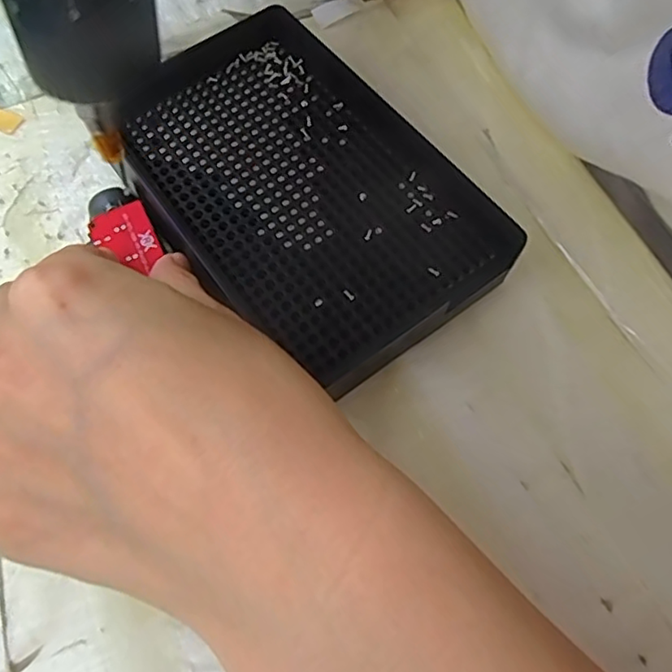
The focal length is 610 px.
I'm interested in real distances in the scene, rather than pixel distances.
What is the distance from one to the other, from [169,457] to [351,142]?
0.497 ft

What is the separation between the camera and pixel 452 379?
21.4 centimetres

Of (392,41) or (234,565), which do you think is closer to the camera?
(234,565)

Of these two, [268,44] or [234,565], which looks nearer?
[234,565]

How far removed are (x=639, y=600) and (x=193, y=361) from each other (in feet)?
0.495

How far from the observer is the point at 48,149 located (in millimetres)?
231

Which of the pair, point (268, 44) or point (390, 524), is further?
point (268, 44)

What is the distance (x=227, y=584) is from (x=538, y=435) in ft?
0.421

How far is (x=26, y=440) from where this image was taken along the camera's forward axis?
0.120 m

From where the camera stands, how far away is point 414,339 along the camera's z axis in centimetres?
20.2

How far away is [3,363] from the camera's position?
0.120 metres

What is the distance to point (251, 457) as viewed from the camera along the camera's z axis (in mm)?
113

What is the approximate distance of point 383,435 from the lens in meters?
0.205

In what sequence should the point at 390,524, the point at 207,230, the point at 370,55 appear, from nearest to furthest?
the point at 390,524 → the point at 207,230 → the point at 370,55

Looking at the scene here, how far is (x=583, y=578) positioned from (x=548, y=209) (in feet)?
0.412

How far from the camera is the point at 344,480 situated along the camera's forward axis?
114 millimetres

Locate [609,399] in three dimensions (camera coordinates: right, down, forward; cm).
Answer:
(8.6, 1.9, 21.6)

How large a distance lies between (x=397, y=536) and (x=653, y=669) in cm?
12.0

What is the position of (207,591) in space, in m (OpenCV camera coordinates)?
(-0.024, 0.046, 0.115)

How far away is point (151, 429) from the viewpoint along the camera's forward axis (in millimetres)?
115

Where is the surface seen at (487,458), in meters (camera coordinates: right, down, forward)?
(0.046, 0.037, 0.207)

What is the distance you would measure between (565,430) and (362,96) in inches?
5.47

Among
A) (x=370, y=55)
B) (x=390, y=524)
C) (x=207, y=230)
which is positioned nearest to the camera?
(x=390, y=524)
